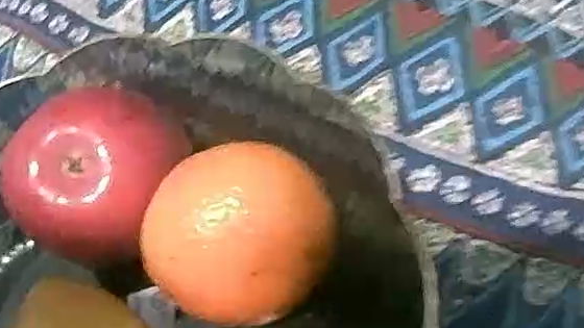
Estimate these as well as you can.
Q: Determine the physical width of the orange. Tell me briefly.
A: Looks like 6.0 centimeters.
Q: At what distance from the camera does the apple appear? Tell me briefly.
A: Maybe 21.7 centimeters.
